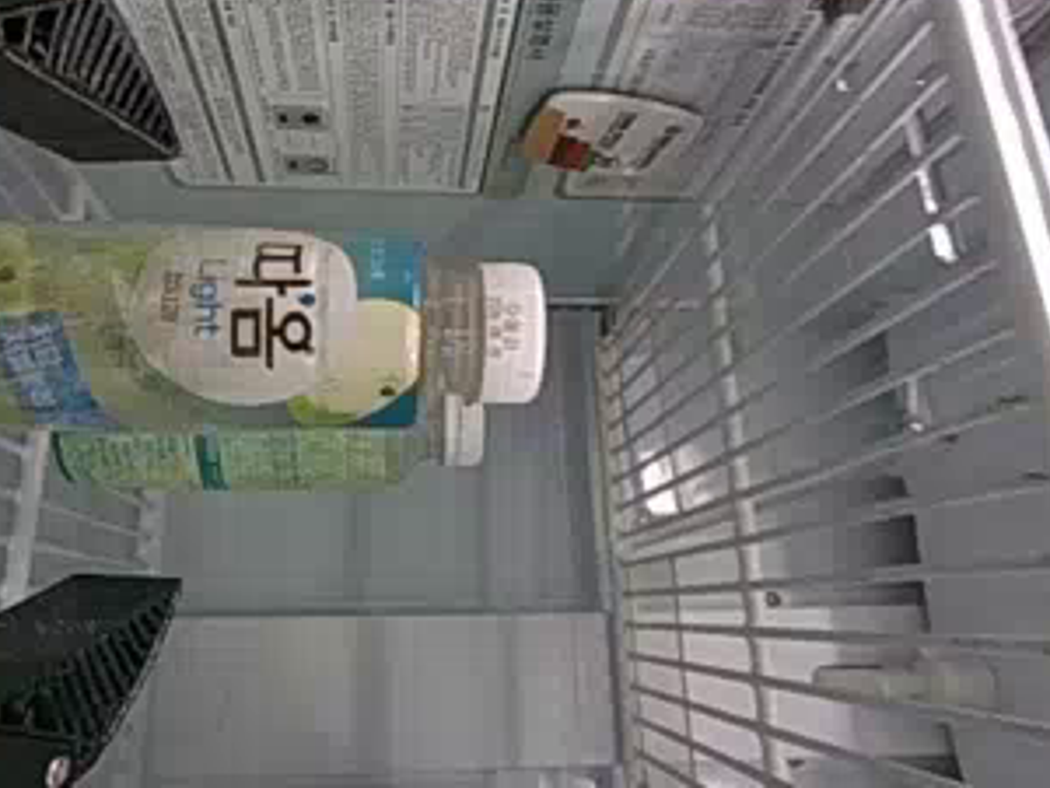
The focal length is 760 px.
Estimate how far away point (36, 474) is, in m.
0.290
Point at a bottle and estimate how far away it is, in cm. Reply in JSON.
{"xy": [236, 460], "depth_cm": 31.6}
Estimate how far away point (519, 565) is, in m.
0.476
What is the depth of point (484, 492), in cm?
48.8
